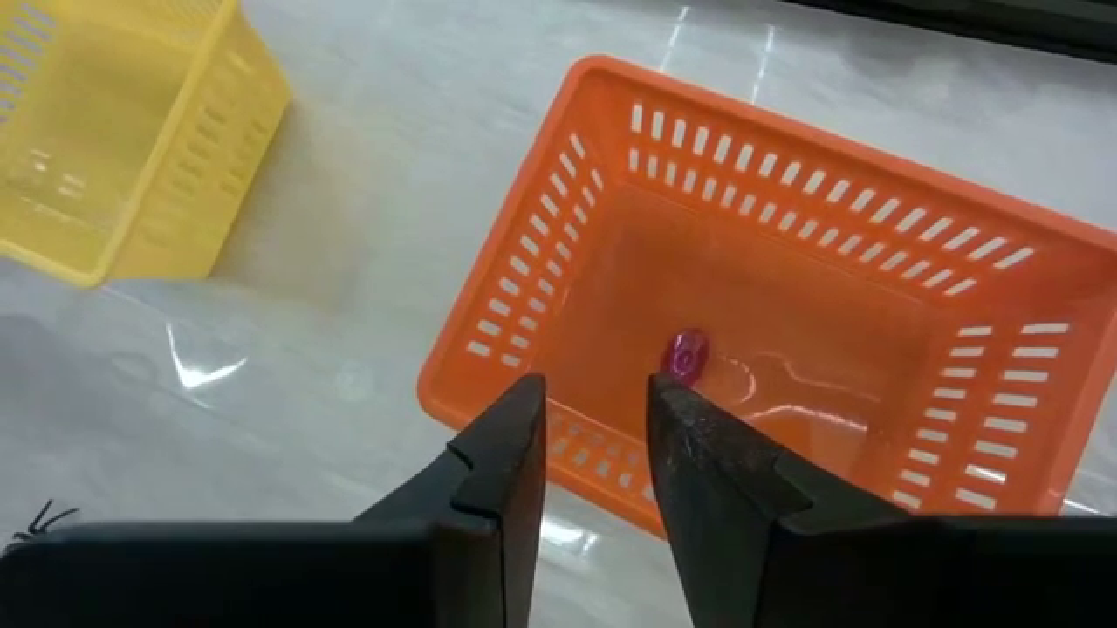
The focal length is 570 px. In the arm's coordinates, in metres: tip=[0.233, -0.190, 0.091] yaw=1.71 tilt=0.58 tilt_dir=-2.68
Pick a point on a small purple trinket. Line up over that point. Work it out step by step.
Small purple trinket: at (688, 349)
Spot straight below the gripper: (638, 413)
Error right in the picture ≈ 0.018 m
Error up in the picture ≈ 0.022 m
Picture right, in the arm's axes = (cos(yaw), sin(yaw)) = (cos(1.71), sin(1.71)) = (-0.139, 0.990)
Picture up, in the arm's axes = (-sin(yaw), cos(yaw)) = (-0.990, -0.139)
Move = error right × picture right + error up × picture up = 0.018 × (-0.139, 0.990) + 0.022 × (-0.990, -0.139) = (-0.024, 0.015) m
Goal = tip + move = (0.233, -0.190) + (-0.024, 0.015) = (0.209, -0.175) m
Distance to move = √((-0.024)² + 0.015²) = 0.028 m
Lined up before the move (within 0.02 m)? 0.028 ≥ 0.02, so no
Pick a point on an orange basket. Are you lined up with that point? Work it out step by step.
Orange basket: at (897, 297)
Spot straight below the gripper: (638, 413)
Error right in the picture ≈ 0.088 m
Error up in the picture ≈ 0.039 m
Picture right, in the arm's axes = (cos(yaw), sin(yaw)) = (cos(1.71), sin(1.71)) = (-0.139, 0.990)
Picture up, in the arm's axes = (-sin(yaw), cos(yaw)) = (-0.990, -0.139)
Move = error right × picture right + error up × picture up = 0.088 × (-0.139, 0.990) + 0.039 × (-0.990, -0.139) = (-0.051, 0.082) m
Goal = tip + move = (0.233, -0.190) + (-0.051, 0.082) = (0.182, -0.108) m
Distance to move = √((-0.051)² + 0.082²) = 0.097 m
Lined up (within 0.02 m)? 0.097 ≥ 0.02, so no
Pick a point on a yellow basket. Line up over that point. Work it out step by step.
Yellow basket: at (145, 93)
Spot straight below the gripper: (638, 413)
Error right in the picture ≈ -0.214 m
Error up in the picture ≈ 0.139 m
Picture right, in the arm's axes = (cos(yaw), sin(yaw)) = (cos(1.71), sin(1.71)) = (-0.139, 0.990)
Picture up, in the arm's axes = (-sin(yaw), cos(yaw)) = (-0.990, -0.139)
Move = error right × picture right + error up × picture up = -0.214 × (-0.139, 0.990) + 0.139 × (-0.990, -0.139) = (-0.108, -0.231) m
Goal = tip + move = (0.233, -0.190) + (-0.108, -0.231) = (0.125, -0.421) m
Distance to move = √((-0.108)² + (-0.231)²) = 0.255 m
Lined up before the move (within 0.02 m)? 0.255 ≥ 0.02, so no
